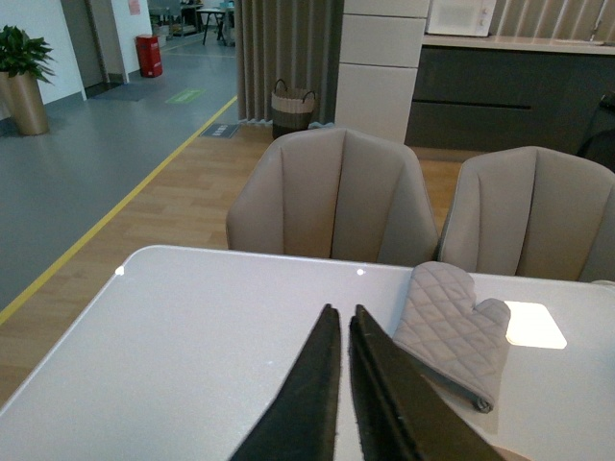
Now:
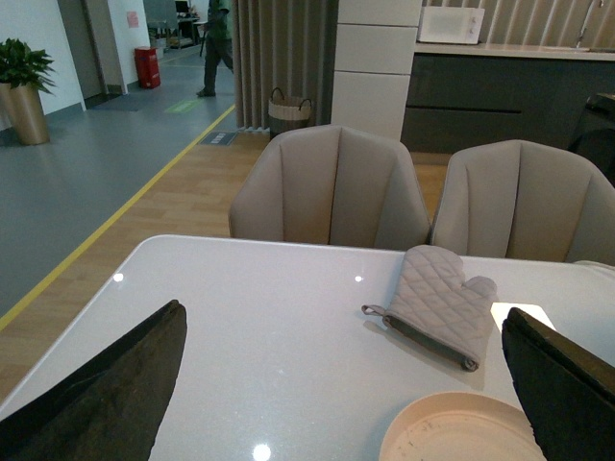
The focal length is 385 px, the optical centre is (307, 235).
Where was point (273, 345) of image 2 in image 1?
[269, 376]
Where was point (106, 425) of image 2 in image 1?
on the gripper
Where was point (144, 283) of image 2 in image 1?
[134, 301]
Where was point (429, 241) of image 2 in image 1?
[437, 254]
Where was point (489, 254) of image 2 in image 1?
[500, 266]
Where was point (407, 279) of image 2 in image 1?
[415, 301]
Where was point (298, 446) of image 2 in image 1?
out of view
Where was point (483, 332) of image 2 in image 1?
[497, 367]
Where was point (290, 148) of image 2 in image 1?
[292, 152]
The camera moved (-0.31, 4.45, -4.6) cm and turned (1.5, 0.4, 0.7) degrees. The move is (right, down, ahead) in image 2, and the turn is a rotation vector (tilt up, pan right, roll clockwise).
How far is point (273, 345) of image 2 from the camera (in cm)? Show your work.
In image 1: (269, 376)
Lens distortion: small
Corrected for the turn = (269, 376) rotated by (-1.5, -0.4, -0.7) degrees = (268, 388)
Parallax in y = 388 − 345 = 43 px
Pixels from centre = 388 − 235 = 153 px
Depth = (focal length × move down − pixels from centre × move ahead) ÷ parallax = (385 × 4.45 − 153 × (-4.6)) ÷ 43 = (1713.25 − (-703.8)) ÷ 43 = 2417.05 ÷ 43 = 56.2 cm
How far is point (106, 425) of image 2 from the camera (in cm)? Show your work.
In image 1: it moves with the camera, so can't triangulate
Estimated depth ≈ 6.8 cm
